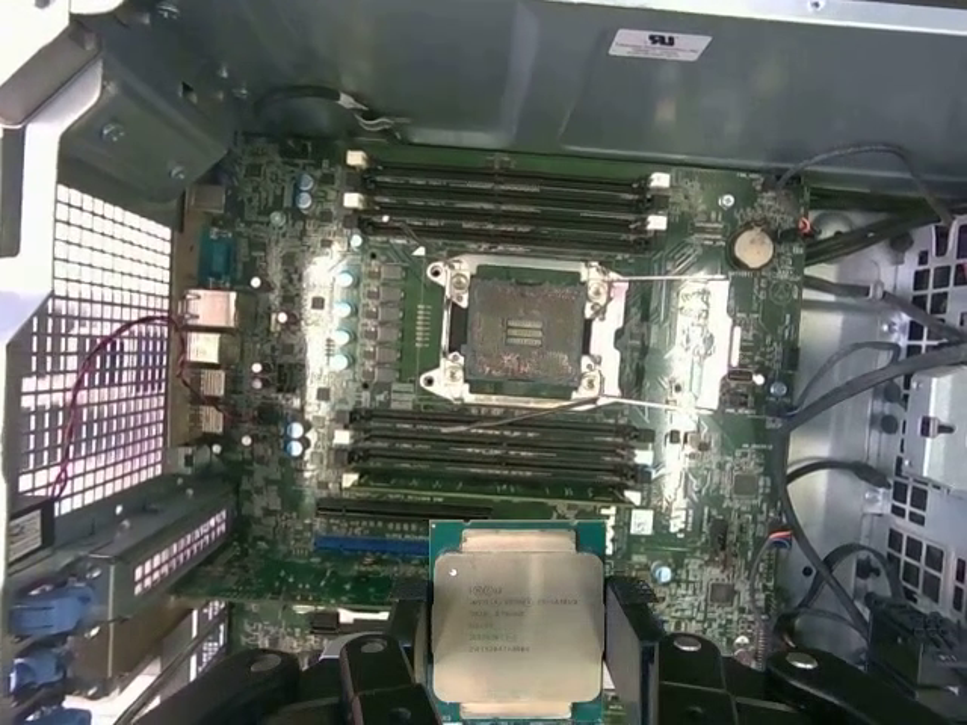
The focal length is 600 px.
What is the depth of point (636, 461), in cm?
29.6
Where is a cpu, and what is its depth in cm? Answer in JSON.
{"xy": [514, 623], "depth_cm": 14.5}
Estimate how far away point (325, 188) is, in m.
0.304
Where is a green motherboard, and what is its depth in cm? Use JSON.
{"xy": [695, 455], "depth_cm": 31.3}
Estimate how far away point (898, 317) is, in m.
0.322
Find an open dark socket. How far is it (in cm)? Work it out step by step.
Pixel: (525, 331)
Edges: (442, 325), (614, 338)
Size in the image = √((614 - 442)² + (338 - 325)²) = 172 px
Real size ≈ 8.7 cm
Distance from the camera = focal length × real size / size in the image = 600 × 8.7 / 172 = 30.3 cm
